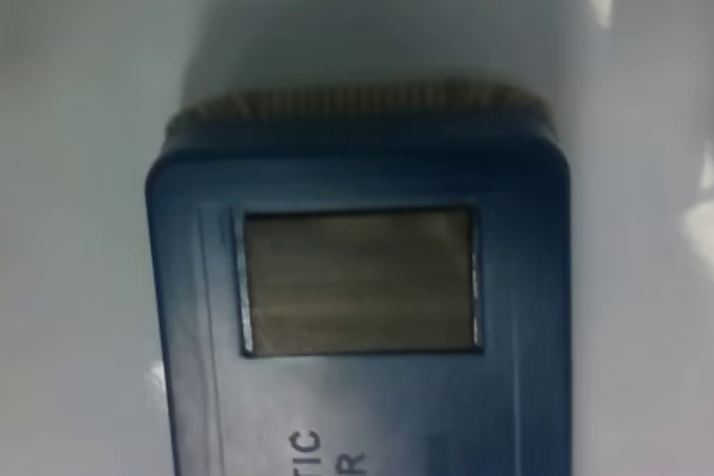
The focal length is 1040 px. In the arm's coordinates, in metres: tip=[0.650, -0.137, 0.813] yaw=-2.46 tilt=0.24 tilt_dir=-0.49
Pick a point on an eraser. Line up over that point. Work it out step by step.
Eraser: pixel (363, 302)
Where the gripper would land: (310, 307)
Gap right in the picture ~ 0.007 m
Gap up in the picture ~ 0.001 m
Picture right, in the arm's axes = (cos(yaw), sin(yaw)) = (cos(-2.46), sin(-2.46)) = (-0.777, -0.630)
Picture up, in the arm's axes = (-sin(yaw), cos(yaw)) = (0.630, -0.777)
Move = gap right * picture right + gap up * picture up = 0.007 * (-0.777, -0.630) + 0.001 * (0.630, -0.777) = (-0.005, -0.005) m
New position = tip + move = (0.650, -0.137) + (-0.005, -0.005) = (0.645, -0.142) m
Length of the move = sqrt((-0.005)**2 + (-0.005)**2) = 0.007 m
Lined up already (within 0.02 m)? 0.007 < 0.02, so yes
